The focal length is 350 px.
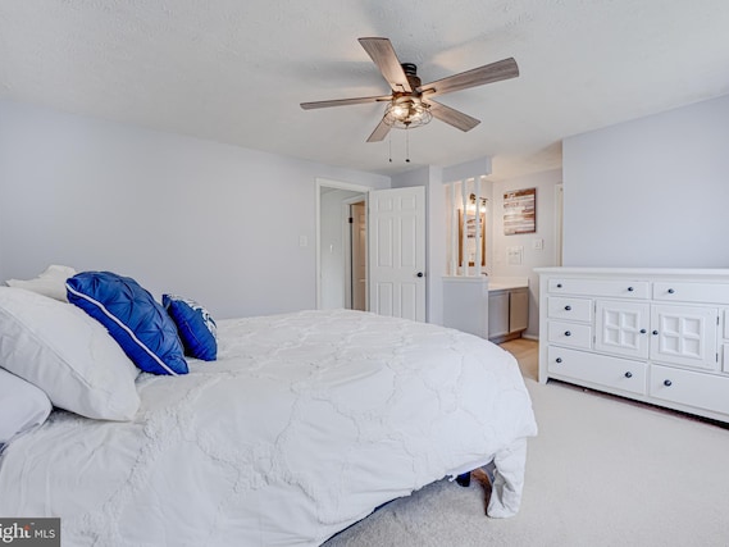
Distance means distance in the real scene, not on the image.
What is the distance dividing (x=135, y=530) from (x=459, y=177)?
4111 millimetres

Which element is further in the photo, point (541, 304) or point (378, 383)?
point (541, 304)

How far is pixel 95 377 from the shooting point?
0.89 m

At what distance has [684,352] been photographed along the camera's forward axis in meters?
2.24

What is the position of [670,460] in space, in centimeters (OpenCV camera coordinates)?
(164, 100, 177)

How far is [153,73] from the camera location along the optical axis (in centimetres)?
220

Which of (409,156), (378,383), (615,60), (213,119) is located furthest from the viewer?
(409,156)

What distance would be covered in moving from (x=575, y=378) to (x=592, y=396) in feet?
0.57

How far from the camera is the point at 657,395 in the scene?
235 centimetres

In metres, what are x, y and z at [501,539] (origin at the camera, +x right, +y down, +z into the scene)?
(0.52, 1.01, 1.29)

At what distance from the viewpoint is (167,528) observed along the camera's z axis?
804 millimetres

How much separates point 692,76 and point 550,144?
127 cm

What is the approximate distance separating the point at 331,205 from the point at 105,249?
10.5 feet

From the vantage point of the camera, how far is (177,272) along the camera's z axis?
3232mm

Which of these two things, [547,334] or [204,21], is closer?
[204,21]

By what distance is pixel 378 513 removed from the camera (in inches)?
57.0

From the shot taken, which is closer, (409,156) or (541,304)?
(541,304)

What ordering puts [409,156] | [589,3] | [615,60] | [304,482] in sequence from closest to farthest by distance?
[304,482], [589,3], [615,60], [409,156]

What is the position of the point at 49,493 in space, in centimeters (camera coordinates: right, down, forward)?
(-64, 45, 75)

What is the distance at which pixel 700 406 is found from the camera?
217 cm

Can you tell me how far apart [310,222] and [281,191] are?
0.46m

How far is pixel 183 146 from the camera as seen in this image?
3.24 metres

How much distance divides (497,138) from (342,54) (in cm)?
190
